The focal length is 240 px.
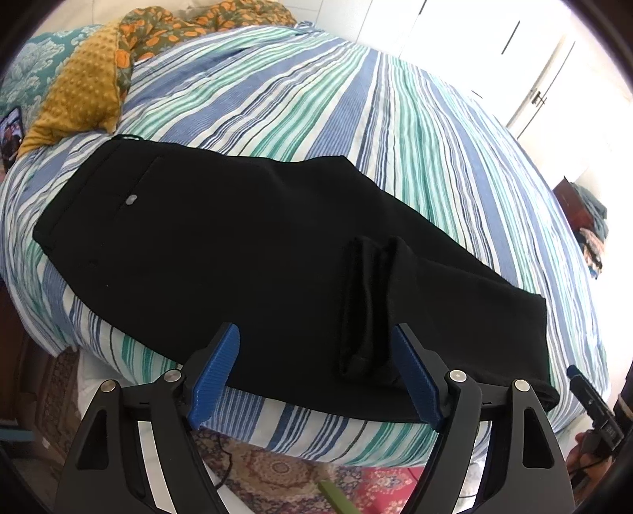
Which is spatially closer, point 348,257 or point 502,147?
point 348,257

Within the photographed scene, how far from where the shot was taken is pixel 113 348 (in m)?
0.13

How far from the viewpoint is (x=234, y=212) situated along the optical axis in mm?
191

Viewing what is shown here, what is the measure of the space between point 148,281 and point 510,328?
362 mm

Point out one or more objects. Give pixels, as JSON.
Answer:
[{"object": "phone", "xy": [10, 132]}]

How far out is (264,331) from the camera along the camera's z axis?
0.15 metres

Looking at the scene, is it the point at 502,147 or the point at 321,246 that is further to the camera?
the point at 502,147

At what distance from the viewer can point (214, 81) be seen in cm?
34.5

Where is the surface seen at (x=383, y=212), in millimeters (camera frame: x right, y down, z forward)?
(72, -51, 240)

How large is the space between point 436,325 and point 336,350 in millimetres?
98

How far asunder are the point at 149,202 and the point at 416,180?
34.1 cm

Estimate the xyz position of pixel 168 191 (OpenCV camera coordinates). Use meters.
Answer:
(-0.123, -0.060, 0.175)

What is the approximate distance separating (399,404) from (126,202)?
0.27m

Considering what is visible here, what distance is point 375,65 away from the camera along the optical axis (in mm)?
718

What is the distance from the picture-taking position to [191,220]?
6.94 inches

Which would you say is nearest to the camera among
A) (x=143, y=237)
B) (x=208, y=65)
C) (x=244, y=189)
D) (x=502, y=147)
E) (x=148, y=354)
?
(x=148, y=354)

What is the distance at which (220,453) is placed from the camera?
1.368ft

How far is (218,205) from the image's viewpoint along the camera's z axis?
0.19 metres
